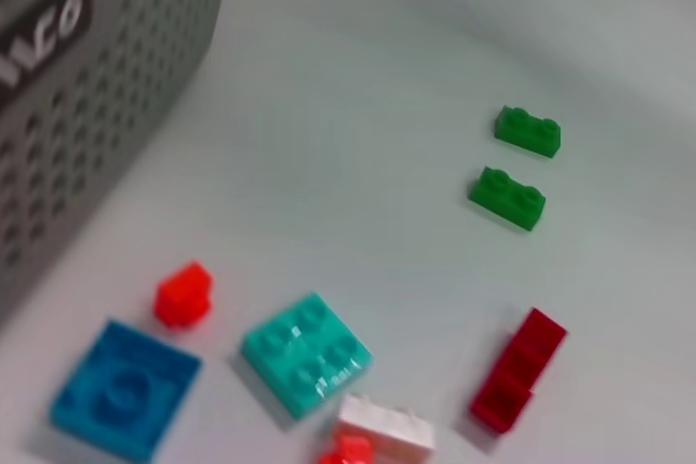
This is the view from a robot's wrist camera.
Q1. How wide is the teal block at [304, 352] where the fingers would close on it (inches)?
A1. approximately 1.3 in

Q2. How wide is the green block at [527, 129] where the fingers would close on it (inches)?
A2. approximately 0.7 in

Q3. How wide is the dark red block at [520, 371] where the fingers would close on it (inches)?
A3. approximately 0.7 in

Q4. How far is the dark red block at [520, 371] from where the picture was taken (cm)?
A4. approximately 26.8 cm

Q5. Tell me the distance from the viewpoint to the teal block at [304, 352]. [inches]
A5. approximately 9.7 in

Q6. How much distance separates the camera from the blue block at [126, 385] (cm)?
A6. approximately 22.3 cm

